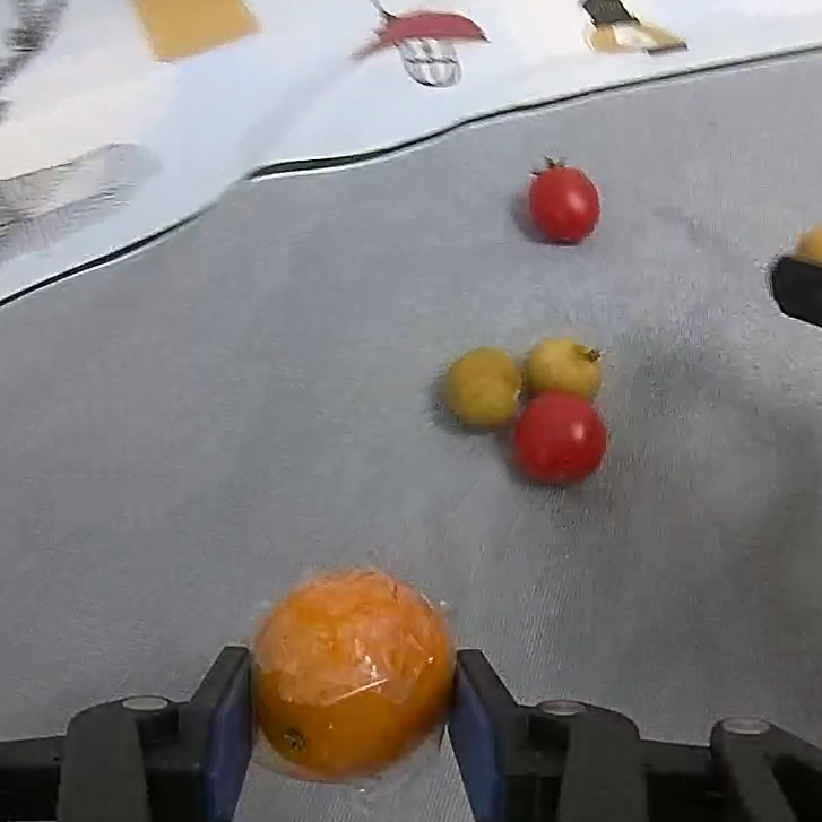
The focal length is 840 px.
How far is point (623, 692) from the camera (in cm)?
23.4
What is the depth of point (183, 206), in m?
0.352
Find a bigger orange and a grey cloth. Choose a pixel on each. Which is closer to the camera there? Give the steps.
Bigger orange: at (352, 658), depth: about 13.1 cm
Grey cloth: at (37, 515), depth: about 27.7 cm
Compare the depths: 13.1 < 27.7
Closer to the camera: bigger orange
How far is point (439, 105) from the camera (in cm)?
38.1
